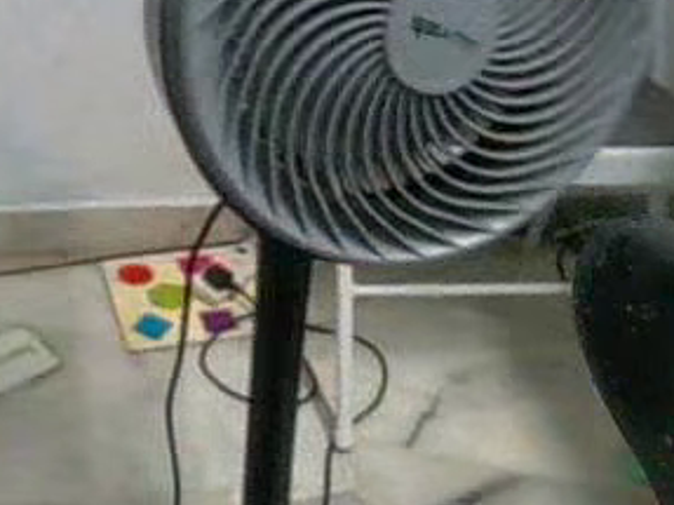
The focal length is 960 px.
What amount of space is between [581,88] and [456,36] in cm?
9.1

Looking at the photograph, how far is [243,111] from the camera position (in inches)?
18.41

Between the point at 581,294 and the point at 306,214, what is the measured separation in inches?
15.41

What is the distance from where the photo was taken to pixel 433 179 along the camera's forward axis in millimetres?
527

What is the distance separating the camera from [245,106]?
0.47 meters

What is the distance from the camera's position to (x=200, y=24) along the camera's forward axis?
0.43m

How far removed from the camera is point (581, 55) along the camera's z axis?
0.52 metres

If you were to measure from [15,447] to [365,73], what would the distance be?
2.458 ft

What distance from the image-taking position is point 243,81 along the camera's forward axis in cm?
45.7

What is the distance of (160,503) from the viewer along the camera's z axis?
1022 mm

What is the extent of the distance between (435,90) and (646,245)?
0.40 metres

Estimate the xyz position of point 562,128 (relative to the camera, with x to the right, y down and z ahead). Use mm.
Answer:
(121, -68, 532)

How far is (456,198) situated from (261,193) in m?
0.11

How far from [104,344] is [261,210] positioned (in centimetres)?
78.3

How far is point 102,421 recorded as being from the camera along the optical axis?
1.10 metres

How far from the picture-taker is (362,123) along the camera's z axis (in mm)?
490

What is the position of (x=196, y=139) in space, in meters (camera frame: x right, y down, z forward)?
(-0.069, -0.054, 0.455)

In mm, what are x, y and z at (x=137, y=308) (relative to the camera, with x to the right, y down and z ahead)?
(-272, 77, 1272)
